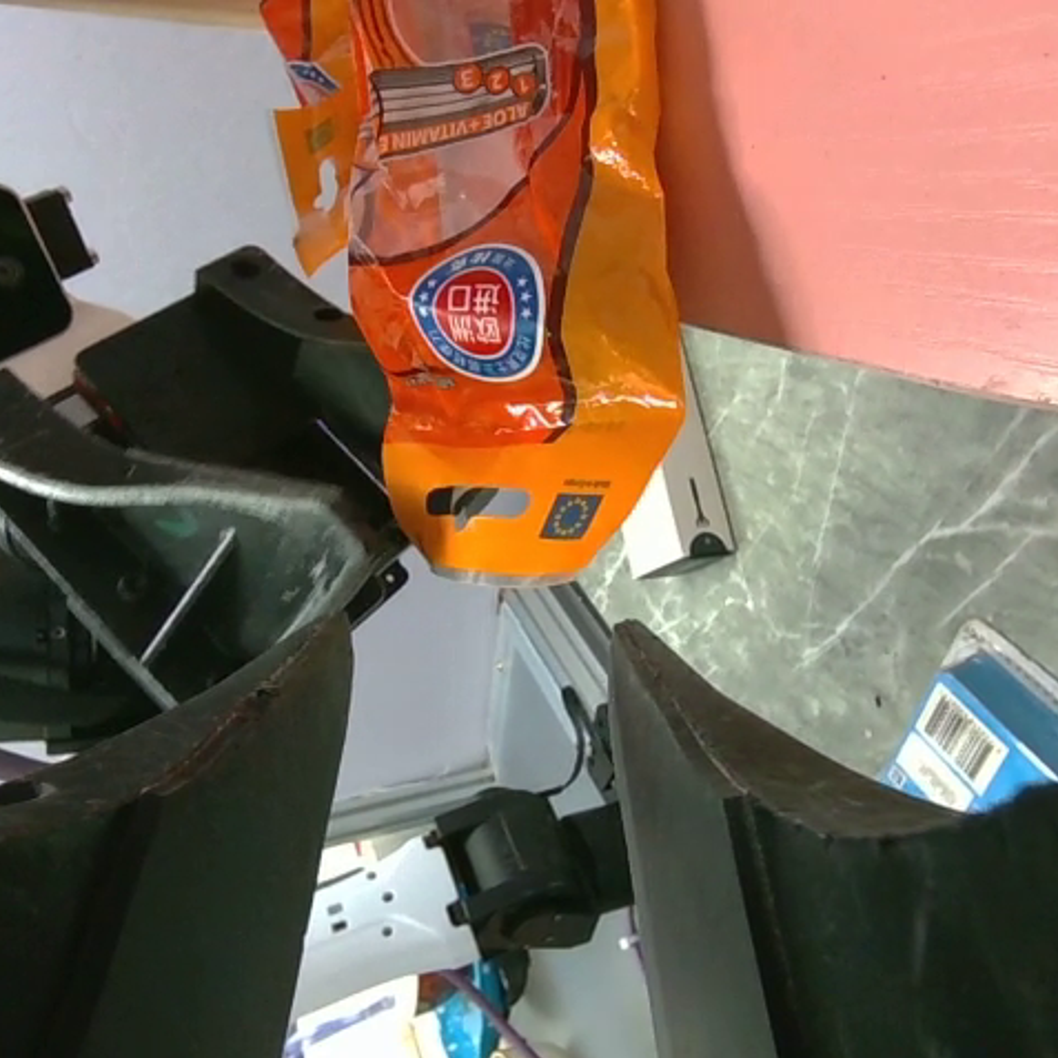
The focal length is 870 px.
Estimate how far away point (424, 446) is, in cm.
14.5
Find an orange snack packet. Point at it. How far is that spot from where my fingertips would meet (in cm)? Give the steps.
Where the fingertips would meet: pixel (474, 635), depth: about 14.9 cm
Orange snack packet: pixel (513, 293), depth: about 13.7 cm
Forward = object depth - fingertip depth = 13.7 - 14.9 = -1.2 cm
Right of the fingertips: about 0.6 cm
Down from the fingertips: about -5.5 cm
Distance = sqrt(forward^2 + right^2 + down^2) = sqrt((-1.2)^2 + 0.6^2 + (-5.5)^2) = 5.7 cm
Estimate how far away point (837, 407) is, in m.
0.381
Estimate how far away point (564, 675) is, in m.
0.678
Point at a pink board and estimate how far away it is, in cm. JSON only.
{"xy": [930, 189], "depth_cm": 9.3}
